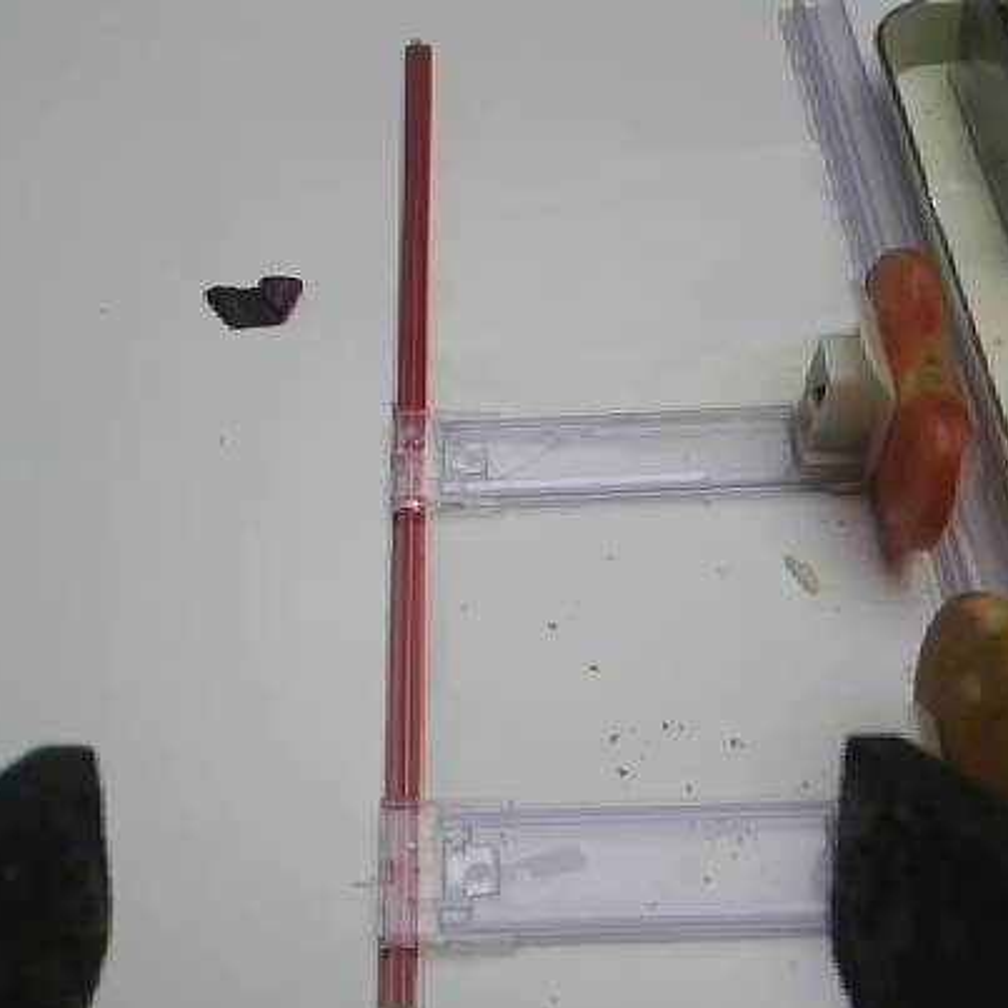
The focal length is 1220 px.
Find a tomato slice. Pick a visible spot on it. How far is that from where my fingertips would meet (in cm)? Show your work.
Where the fingertips would meet: pixel (473, 825), depth ≈ 12.1 cm
Tomato slice: pixel (914, 476), depth ≈ 34.3 cm
Ahead = object depth - fingertip depth = 34.3 - 12.1 = 22.2 cm
Right of the fingertips ≈ 12.5 cm
Down from the fingertips ≈ -4.7 cm
Total distance = sqrt(ahead^2 + right^2 + down^2) = sqrt(22.2^2 + 12.5^2 + (-4.7)^2) = 25.9 cm
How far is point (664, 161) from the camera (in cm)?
48.5
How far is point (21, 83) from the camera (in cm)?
54.0
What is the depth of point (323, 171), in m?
0.49
